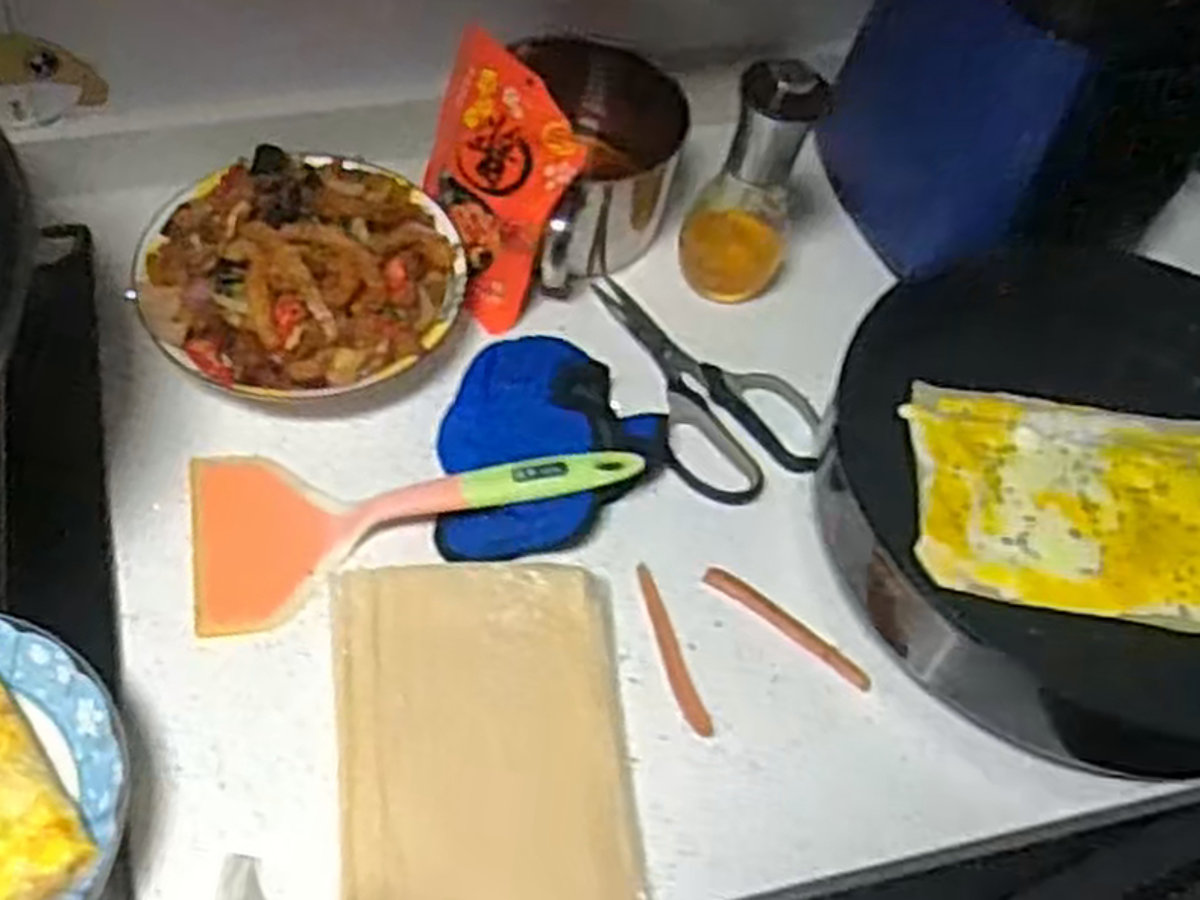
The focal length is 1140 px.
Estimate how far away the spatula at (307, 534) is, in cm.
63.0
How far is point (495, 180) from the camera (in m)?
0.70
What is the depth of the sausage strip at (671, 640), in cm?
60.8
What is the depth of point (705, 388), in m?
0.70
